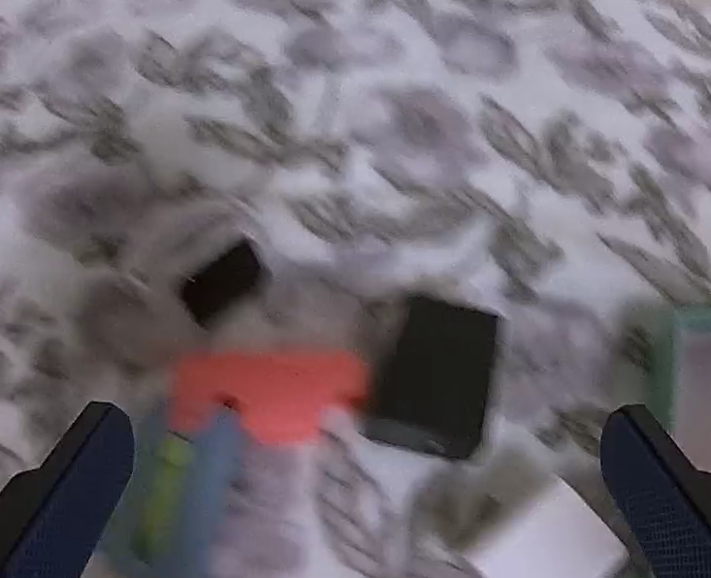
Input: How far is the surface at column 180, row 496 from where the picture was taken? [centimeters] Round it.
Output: 19 cm.
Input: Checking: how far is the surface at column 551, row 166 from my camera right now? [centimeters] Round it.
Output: 27 cm.
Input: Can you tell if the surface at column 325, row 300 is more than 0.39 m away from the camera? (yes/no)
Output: No.
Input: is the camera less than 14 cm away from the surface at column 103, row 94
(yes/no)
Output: No.
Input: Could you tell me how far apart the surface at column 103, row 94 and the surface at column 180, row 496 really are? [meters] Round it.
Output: 0.23 m.
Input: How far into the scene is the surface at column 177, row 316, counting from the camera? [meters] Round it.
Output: 0.24 m.
